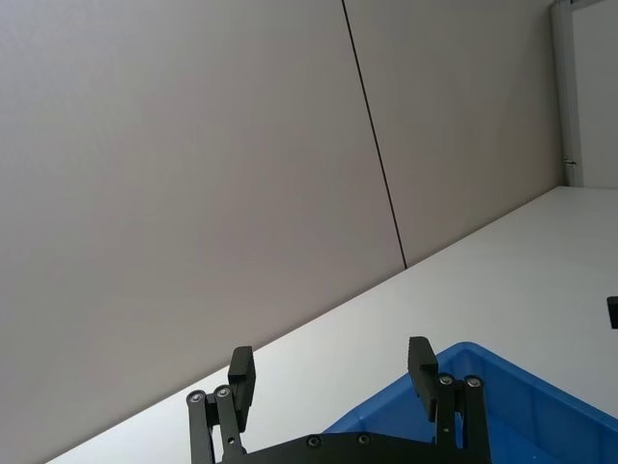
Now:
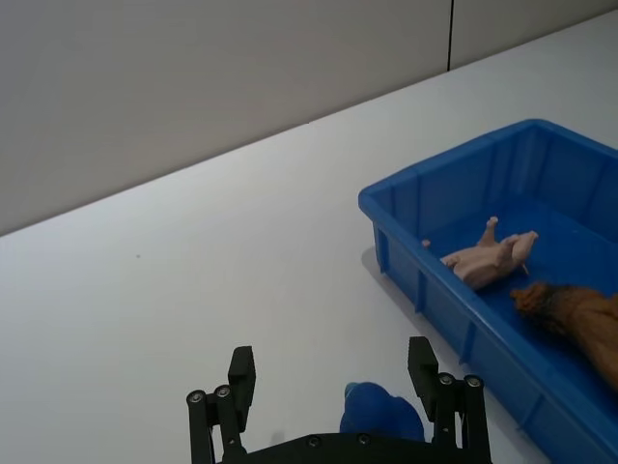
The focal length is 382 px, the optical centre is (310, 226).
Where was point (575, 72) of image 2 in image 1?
[515, 261]
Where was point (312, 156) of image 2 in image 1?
[283, 378]
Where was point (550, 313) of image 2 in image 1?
out of view
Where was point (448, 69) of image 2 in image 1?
[405, 266]
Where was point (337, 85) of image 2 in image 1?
[305, 299]
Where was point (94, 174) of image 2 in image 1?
[74, 422]
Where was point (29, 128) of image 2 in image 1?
[15, 389]
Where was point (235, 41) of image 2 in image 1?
[207, 282]
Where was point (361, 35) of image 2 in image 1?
[319, 256]
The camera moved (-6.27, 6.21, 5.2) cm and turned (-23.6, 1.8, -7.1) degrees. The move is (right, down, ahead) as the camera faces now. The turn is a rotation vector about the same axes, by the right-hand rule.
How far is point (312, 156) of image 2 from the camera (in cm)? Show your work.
Match in image 1: (283, 378)
Lens distortion: small
Without the rotation = (283, 378) rotated by (23.6, -1.8, 7.1) degrees = (265, 209)
Parallax in y = 209 − 156 = 53 px
Pixels from centre = 209 − 226 = -17 px
Depth = (focal length × move down − pixels from centre × move ahead) / parallax = (382 × 6.21 − (-17) × 5.2) / 53 = (2372.22 − (-88.4)) / 53 = 2460.62 / 53 = 46.4 cm
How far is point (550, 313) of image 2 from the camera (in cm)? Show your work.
Match in image 1: out of view, so can't triangulate
Estimated depth ≈ 22.4 cm
